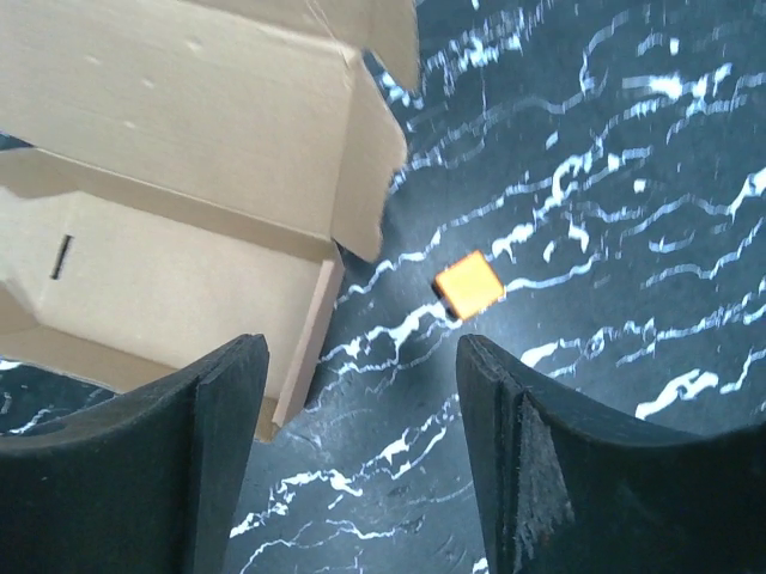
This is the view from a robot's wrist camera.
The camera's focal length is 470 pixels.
Sliding the small orange block at x=469, y=286 over to the plain brown paper box at x=217, y=138 would move it in the image in this vertical direction: up.
Relative to the small orange block at x=469, y=286, the plain brown paper box at x=217, y=138 is on the left in the image.
